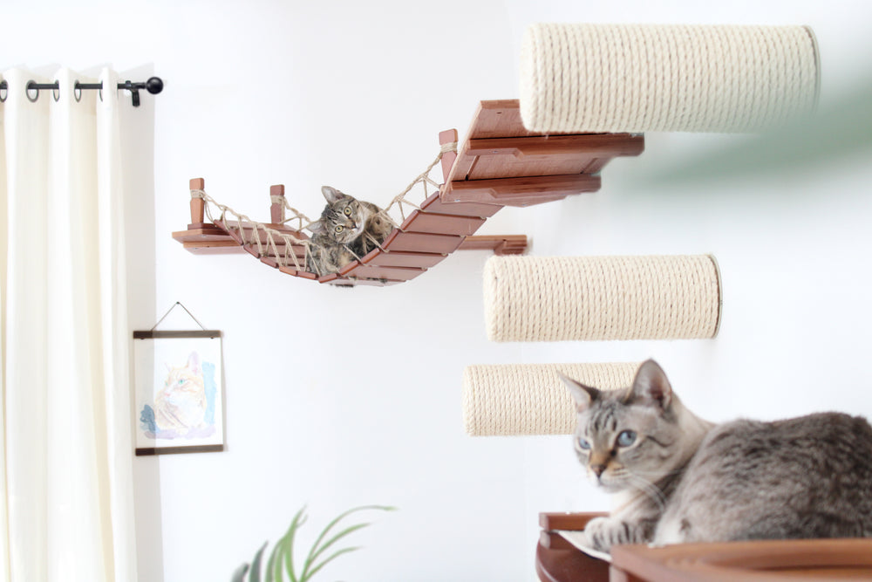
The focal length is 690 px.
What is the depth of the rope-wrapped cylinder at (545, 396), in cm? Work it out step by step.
Edge pixels: (463, 385), (631, 383)
Physical size ≈ 30.1 cm
Size in pixels = sqrt((631 - 463)^2 + (385 - 383)^2) = 168 px
Distance from the camera = focal length * physical size / size in pixels = 690 * 30.1 / 168 = 123.6 cm
